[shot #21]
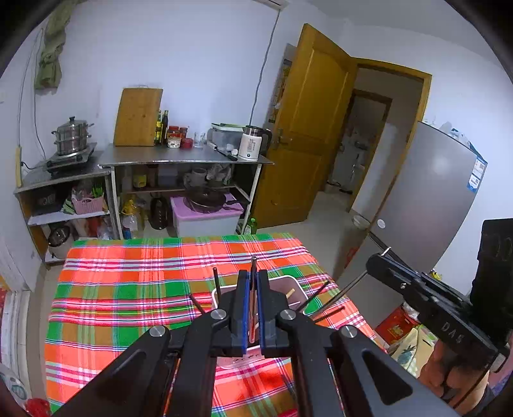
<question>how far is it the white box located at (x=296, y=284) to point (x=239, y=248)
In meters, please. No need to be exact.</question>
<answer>0.3 meters</answer>
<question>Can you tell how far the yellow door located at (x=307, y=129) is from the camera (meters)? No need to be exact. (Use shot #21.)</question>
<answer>1.5 meters</answer>
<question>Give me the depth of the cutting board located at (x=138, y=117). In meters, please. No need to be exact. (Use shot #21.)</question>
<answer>1.1 meters</answer>
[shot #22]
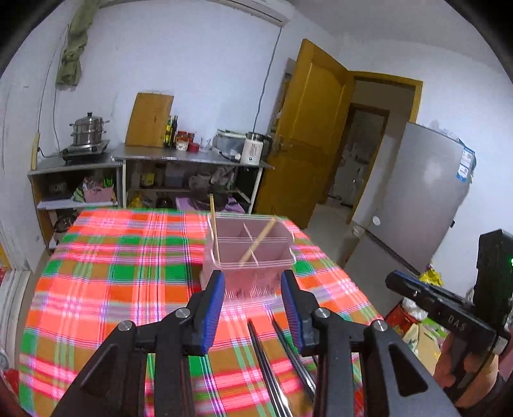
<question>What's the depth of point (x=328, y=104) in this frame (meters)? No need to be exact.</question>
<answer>1.6 meters</answer>
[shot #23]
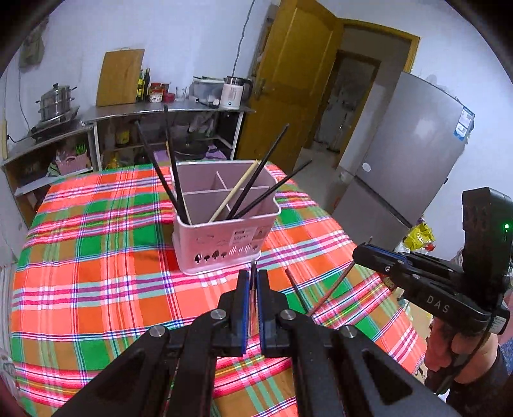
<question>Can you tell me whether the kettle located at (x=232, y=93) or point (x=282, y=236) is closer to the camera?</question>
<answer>Point (x=282, y=236)</answer>
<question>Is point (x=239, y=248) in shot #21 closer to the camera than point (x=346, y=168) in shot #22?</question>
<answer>Yes</answer>
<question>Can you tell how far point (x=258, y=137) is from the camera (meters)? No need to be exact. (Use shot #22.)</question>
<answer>1.4 meters</answer>
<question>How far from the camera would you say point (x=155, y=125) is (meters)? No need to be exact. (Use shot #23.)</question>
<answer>1.2 meters</answer>
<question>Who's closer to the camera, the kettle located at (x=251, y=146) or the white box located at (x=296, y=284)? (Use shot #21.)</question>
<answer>The white box</answer>
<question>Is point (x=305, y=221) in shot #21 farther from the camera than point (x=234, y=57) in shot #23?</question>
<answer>Yes</answer>
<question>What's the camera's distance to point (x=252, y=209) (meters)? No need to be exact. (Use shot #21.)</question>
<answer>1.8 meters</answer>
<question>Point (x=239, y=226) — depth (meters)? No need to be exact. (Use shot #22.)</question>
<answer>0.4 meters</answer>
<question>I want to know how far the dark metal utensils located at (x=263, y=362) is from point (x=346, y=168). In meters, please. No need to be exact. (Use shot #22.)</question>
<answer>4.0 meters</answer>
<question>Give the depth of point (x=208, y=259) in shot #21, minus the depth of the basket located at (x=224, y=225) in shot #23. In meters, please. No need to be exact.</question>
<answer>0.3 meters</answer>
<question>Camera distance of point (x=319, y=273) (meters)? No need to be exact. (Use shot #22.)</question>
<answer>0.5 meters</answer>
